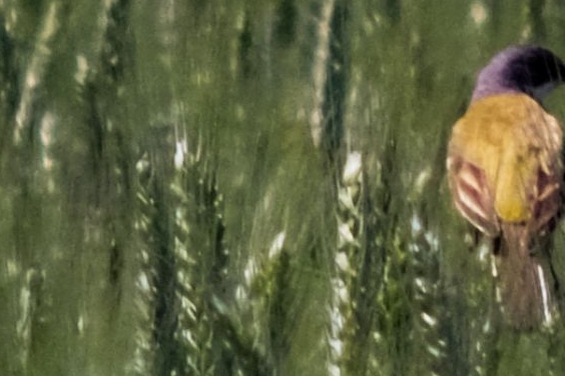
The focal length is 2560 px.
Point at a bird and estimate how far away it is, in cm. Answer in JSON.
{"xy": [513, 176], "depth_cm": 113.1}
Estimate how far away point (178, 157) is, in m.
0.866
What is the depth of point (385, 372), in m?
0.859
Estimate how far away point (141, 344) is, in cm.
84.2
